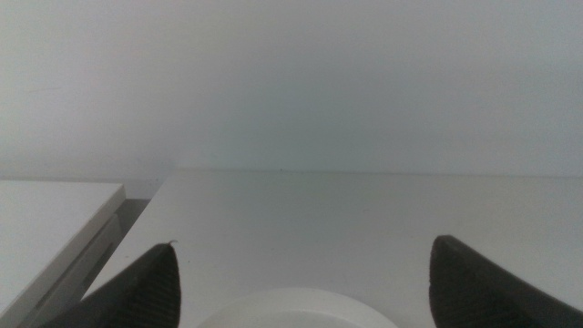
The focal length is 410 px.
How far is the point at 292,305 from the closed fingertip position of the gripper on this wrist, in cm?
27.2

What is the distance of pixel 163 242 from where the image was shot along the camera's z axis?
473 mm

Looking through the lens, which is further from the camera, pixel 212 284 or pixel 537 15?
pixel 537 15

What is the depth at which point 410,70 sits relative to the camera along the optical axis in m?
0.584

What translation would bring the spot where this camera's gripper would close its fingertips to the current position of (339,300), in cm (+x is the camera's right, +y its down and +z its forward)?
(4.0, 9.2, 25.4)

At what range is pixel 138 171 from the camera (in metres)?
0.662

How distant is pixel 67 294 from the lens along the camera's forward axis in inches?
18.32

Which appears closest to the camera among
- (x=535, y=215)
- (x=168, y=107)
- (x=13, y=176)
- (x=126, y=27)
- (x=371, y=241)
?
(x=371, y=241)

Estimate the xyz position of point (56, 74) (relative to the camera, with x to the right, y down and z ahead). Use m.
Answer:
(-0.340, -0.130, 0.600)

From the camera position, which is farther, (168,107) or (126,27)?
(168,107)

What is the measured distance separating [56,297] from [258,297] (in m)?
0.234

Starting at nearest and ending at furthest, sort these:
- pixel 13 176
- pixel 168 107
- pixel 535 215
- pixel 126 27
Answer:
1. pixel 535 215
2. pixel 126 27
3. pixel 168 107
4. pixel 13 176

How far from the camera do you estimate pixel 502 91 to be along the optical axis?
1.947 feet

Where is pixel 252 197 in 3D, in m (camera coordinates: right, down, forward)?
(-0.053, 0.046, 0.573)

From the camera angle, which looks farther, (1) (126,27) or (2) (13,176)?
(2) (13,176)

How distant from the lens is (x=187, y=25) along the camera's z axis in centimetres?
56.8

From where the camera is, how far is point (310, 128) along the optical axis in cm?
62.0

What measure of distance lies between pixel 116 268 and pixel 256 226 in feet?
0.528

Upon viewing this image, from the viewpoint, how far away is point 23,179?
673 millimetres

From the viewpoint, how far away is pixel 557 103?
598 millimetres

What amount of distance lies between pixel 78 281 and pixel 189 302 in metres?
0.185

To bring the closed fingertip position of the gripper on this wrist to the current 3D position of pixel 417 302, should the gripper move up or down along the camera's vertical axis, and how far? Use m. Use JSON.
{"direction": "down", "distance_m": 0.098}

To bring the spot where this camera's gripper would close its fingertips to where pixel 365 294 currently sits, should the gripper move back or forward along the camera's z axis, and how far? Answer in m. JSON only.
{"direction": "forward", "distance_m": 0.277}

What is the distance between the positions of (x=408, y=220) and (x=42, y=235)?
0.440 meters

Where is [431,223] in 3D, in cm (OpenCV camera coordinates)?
(17.4, 7.4, 51.4)

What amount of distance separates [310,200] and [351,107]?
0.152 metres

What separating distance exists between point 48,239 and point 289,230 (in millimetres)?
277
